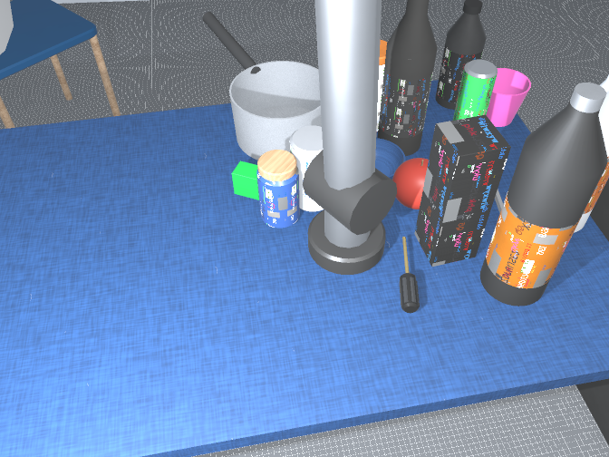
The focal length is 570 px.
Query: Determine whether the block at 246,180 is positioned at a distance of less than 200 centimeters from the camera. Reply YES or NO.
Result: YES
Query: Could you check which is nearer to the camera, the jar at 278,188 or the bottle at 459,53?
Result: The jar is nearer the lens.
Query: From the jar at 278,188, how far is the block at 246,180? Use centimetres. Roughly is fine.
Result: 10 centimeters
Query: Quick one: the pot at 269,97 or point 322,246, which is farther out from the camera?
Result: The farther one is the pot at 269,97.
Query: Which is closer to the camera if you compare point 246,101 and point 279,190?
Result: Point 279,190 is nearer the lens.
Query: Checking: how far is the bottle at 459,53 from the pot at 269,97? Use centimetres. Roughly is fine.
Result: Roughly 35 centimeters in a straight line.
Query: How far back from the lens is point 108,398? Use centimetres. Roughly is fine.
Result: That's 69 centimeters.
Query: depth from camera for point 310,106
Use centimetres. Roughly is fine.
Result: About 106 centimeters from the camera.
